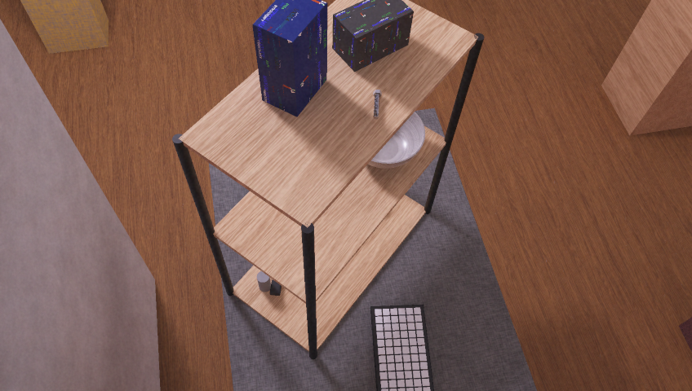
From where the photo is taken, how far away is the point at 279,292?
1.462m

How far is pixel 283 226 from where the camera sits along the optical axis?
48.11 inches

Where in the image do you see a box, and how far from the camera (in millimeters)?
(291, 52), 853 millimeters

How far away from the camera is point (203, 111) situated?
288.2cm

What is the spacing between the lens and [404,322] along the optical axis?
1445 mm

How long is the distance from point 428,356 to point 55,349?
2.688ft

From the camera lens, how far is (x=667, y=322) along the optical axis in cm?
240.4

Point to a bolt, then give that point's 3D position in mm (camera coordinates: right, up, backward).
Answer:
(377,96), at (52, 163, -991)

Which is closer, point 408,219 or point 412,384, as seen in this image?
point 412,384

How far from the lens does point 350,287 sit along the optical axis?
149.2 centimetres

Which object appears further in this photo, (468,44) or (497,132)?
(497,132)

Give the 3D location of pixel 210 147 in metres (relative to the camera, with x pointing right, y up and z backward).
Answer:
(-0.212, 0.076, -0.939)

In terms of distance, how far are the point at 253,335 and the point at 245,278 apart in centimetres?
14.3

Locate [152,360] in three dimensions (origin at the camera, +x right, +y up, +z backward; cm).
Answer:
(-69.2, -59.0, -214.8)

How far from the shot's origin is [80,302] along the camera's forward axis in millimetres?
1478

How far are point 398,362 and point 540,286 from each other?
126.7 cm

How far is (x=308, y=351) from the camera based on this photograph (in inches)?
55.53

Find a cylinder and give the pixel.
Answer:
(263,282)

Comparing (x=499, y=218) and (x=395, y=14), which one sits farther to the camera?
(x=499, y=218)

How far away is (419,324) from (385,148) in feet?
1.436
